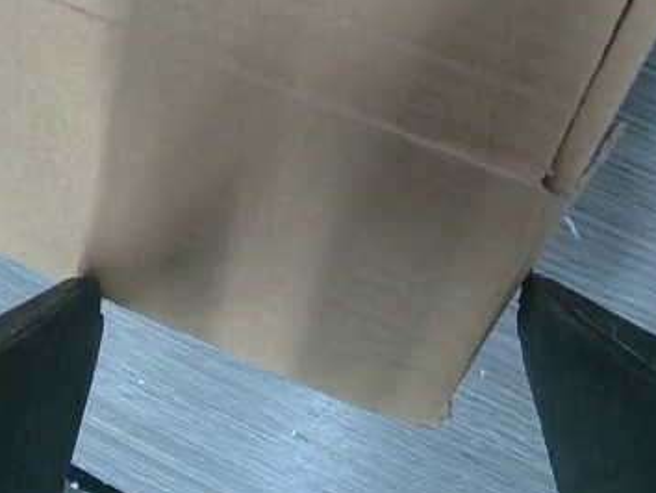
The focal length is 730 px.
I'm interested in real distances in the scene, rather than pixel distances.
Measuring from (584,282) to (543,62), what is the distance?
0.310ft

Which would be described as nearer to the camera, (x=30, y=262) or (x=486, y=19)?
(x=486, y=19)

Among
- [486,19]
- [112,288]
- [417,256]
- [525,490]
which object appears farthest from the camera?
[525,490]

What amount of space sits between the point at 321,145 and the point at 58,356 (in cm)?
5.8

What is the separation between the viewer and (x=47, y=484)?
12.3 cm

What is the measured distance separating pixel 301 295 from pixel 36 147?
2.26 inches

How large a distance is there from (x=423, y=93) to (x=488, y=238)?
1.03 inches

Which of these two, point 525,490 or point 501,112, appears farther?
point 525,490

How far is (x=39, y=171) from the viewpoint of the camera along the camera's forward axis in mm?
138

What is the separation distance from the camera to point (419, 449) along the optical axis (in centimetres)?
22.5

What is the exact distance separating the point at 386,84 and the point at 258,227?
3.6cm

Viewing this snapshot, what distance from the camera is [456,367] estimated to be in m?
0.133

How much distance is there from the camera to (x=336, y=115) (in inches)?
4.53

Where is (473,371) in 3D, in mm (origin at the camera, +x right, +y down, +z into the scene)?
(40, 35, 206)

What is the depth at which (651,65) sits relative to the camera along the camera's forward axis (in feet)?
0.511

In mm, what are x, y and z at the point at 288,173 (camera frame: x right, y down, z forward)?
(-7, -13, 123)

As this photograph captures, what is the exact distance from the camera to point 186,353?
237 mm

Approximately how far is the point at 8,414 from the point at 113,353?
144 mm

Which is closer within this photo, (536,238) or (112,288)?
(536,238)

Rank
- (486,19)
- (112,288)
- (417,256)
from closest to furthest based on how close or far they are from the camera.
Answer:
(486,19) → (417,256) → (112,288)

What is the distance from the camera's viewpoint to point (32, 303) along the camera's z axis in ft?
0.418

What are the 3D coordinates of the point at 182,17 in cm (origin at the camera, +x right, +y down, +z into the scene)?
(-2.3, -3.7, 11.4)

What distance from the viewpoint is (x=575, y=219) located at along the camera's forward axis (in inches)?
6.95
